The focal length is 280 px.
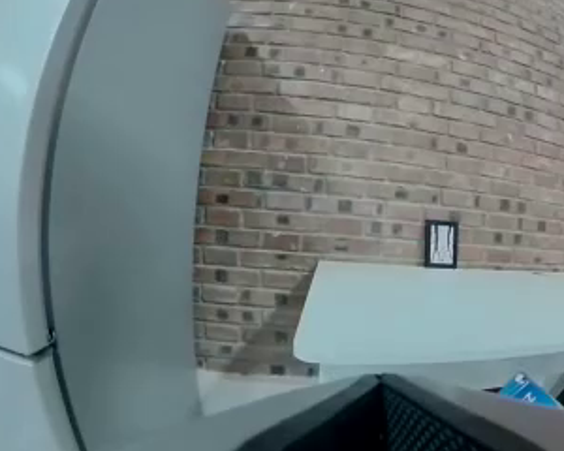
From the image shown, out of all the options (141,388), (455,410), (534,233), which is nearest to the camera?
(455,410)

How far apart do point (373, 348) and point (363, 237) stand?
59.4cm

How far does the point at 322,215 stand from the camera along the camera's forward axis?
33.07 inches

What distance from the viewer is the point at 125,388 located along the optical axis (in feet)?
1.603

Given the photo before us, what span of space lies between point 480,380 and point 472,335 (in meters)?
0.070

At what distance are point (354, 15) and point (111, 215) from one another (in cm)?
90.6

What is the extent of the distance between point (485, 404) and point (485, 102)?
1.045 meters

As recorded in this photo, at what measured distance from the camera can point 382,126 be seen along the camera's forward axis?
80.8 centimetres

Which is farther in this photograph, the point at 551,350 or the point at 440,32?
the point at 440,32

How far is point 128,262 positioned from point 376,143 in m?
0.708

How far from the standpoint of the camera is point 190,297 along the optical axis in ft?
2.644

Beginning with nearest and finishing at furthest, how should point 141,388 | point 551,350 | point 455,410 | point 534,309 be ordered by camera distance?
point 455,410 < point 551,350 < point 534,309 < point 141,388

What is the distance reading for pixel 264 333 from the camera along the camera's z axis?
2.864 feet

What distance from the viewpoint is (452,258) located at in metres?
0.759

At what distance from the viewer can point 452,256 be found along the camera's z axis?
76.0cm

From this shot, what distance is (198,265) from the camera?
0.895 m

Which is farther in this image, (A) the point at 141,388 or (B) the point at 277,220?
(B) the point at 277,220

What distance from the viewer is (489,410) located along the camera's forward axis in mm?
54

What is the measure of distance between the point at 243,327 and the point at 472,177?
88.5 centimetres

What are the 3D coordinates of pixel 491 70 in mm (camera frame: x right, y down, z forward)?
(693, -572, 744)

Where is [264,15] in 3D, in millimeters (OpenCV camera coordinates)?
(-96, -691, 854)

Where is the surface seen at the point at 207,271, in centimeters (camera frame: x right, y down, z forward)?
(-23.0, 13.9, 89.2)

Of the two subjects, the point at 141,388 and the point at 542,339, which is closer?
the point at 542,339
